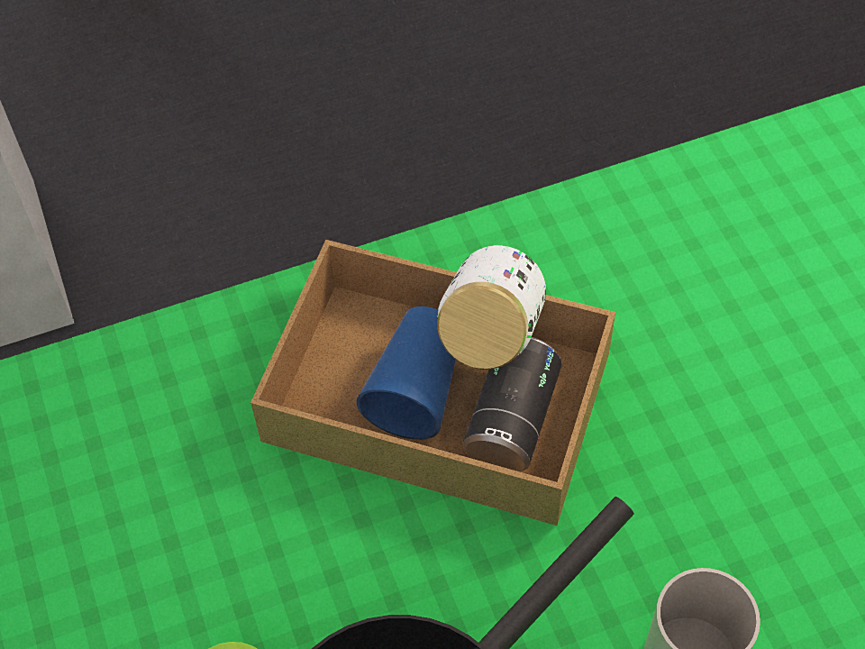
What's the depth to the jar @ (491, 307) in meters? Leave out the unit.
1.22

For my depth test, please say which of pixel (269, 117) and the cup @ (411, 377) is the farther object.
pixel (269, 117)

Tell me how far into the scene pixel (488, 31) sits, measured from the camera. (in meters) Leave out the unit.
2.93

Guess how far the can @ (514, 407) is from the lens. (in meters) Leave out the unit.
1.27

